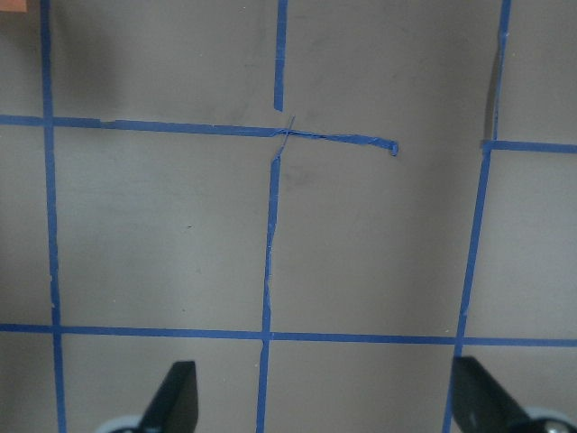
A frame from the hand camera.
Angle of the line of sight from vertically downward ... 11°
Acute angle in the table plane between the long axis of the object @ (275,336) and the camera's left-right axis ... 3°
